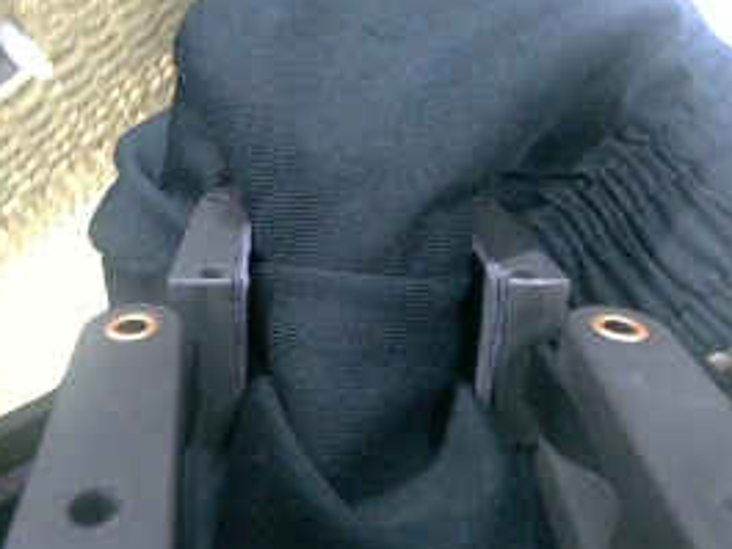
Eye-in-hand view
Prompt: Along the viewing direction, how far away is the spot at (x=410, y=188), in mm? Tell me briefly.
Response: In camera coordinates, the spot at (x=410, y=188) has a depth of 90 millimetres.

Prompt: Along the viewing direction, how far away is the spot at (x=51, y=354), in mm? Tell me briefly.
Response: In camera coordinates, the spot at (x=51, y=354) has a depth of 299 millimetres.

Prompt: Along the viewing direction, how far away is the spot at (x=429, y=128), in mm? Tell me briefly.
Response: In camera coordinates, the spot at (x=429, y=128) has a depth of 92 millimetres.

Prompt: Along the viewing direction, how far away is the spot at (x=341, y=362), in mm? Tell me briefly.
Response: In camera coordinates, the spot at (x=341, y=362) has a depth of 90 millimetres.

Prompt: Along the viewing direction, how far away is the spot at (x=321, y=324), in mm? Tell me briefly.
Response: In camera coordinates, the spot at (x=321, y=324) has a depth of 90 millimetres.

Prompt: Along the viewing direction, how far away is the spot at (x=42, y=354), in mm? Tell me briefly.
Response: In camera coordinates, the spot at (x=42, y=354) has a depth of 299 millimetres.

